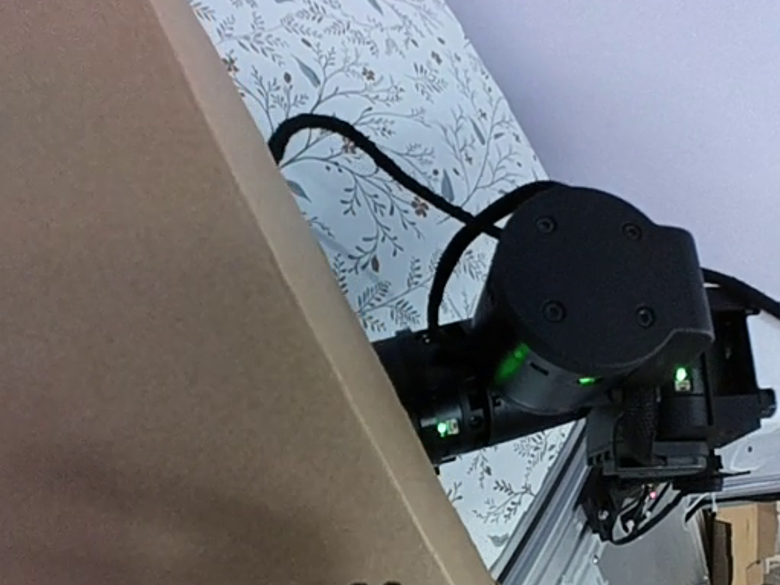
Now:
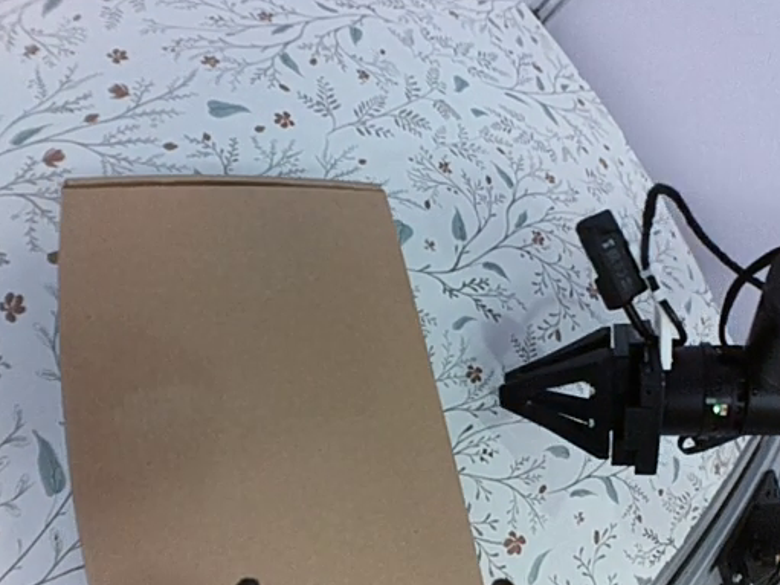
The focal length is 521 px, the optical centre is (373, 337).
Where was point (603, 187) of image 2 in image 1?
[435, 84]
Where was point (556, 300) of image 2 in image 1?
[372, 220]
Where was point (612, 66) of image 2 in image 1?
out of view
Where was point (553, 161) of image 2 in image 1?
[373, 54]
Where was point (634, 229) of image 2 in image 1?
[471, 135]
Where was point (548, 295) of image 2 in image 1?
[362, 215]
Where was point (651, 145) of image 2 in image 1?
[493, 41]
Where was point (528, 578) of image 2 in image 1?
hidden
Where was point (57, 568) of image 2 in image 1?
out of view
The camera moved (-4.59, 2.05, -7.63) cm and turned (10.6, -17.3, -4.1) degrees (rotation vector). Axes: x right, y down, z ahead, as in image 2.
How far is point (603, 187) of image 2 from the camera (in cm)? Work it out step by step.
Same point in image 1: (435, 84)
Lens distortion: too large to triangulate
Estimated depth ≈ 54.1 cm
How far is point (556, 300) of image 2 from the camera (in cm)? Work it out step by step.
Same point in image 1: (372, 220)
Lens distortion: too large to triangulate
Estimated depth ≈ 43.2 cm
